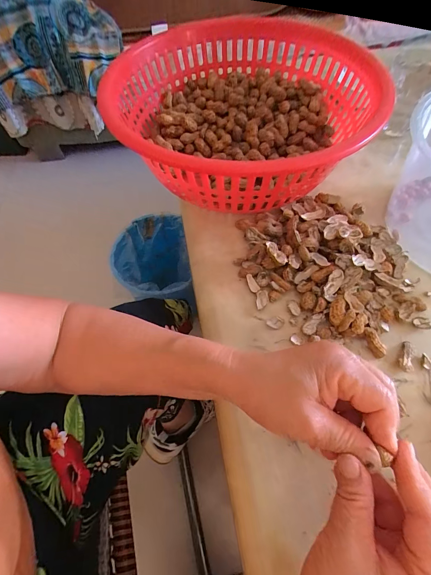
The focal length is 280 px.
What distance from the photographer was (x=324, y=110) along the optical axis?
42.5cm

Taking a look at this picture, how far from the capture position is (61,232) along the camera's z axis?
5.250ft

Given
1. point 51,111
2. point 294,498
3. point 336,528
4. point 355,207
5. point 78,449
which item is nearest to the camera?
point 336,528

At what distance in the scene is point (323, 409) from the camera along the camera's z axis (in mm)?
183

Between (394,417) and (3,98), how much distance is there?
1.224 meters

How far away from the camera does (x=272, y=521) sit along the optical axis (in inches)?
8.93

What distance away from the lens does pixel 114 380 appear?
0.830 feet

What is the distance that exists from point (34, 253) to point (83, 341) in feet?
5.600

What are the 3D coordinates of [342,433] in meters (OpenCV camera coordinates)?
(0.081, 0.093, 0.181)

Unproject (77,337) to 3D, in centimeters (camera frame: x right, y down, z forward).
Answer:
(-12.5, 4.6, 25.8)

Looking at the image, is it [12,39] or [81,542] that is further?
[12,39]

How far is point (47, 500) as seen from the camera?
30.6cm

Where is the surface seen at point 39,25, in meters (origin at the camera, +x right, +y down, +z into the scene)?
(-0.443, -0.658, 0.715)

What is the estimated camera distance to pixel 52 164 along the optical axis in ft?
4.334

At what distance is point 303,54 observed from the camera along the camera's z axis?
0.434m

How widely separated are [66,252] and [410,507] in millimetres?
1838

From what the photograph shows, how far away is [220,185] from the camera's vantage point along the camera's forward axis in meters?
0.296

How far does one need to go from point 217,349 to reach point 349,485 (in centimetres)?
11.9

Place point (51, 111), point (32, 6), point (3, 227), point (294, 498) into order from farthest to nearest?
point (3, 227) → point (51, 111) → point (32, 6) → point (294, 498)

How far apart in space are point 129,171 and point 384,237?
3.806 ft

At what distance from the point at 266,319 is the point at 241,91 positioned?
36.5 centimetres

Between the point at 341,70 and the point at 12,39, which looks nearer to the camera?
the point at 341,70

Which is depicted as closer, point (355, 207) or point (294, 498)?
point (294, 498)
